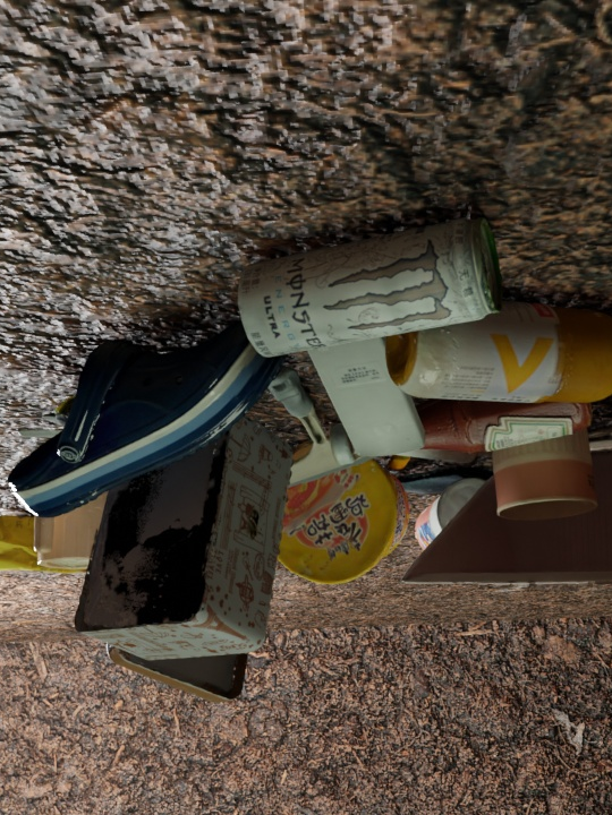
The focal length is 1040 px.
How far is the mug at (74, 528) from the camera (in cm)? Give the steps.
Edge pixels: (82, 505), (82, 571)
Physical size across the line of sight: about 6.6 cm
Size in the image = 571 - 505 = 66 px
Distance from the camera = focal length * physical size / size in the image = 1040 * 6.6 / 66 = 104.0 cm
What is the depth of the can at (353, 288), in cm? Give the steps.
Edge pixels: (239, 315), (498, 263)
Physical size across the line of sight: about 15.3 cm
Size in the image = sqrt((498 - 239)^2 + (315 - 263)^2) = 264 px
Distance from the camera = focal length * physical size / size in the image = 1040 * 15.3 / 264 = 60.3 cm
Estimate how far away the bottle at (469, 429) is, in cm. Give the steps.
Edge pixels: (344, 429), (590, 424)
Physical size across the line of sight: about 19.7 cm
Size in the image = sqrt((590 - 344)^2 + (429 - 424)^2) = 246 px
Distance from the camera = focal length * physical size / size in the image = 1040 * 19.7 / 246 = 83.3 cm
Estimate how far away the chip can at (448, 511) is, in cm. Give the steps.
Edge pixels: (481, 479), (419, 546)
Physical size across the line of sight: about 10.2 cm
Size in the image = sqrt((481 - 419)^2 + (546 - 479)^2) = 91 px
Distance from the camera = focal length * physical size / size in the image = 1040 * 10.2 / 91 = 116.6 cm
